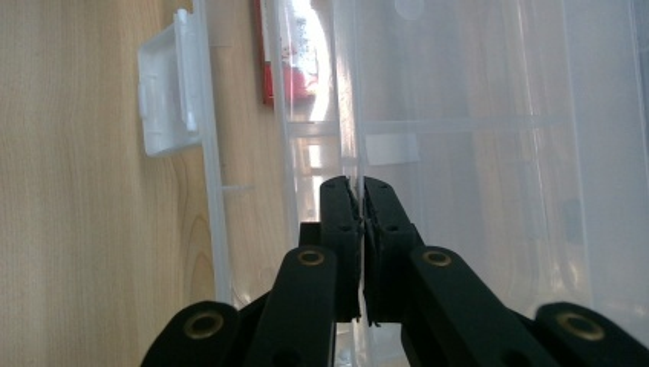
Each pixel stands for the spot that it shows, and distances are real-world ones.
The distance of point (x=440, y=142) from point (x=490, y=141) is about 0.04 m.
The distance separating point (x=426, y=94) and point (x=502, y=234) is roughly 0.11 m.
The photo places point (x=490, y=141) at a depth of 0.22 m.
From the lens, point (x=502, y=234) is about 0.23 m away.
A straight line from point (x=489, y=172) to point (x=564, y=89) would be 0.09 m long.
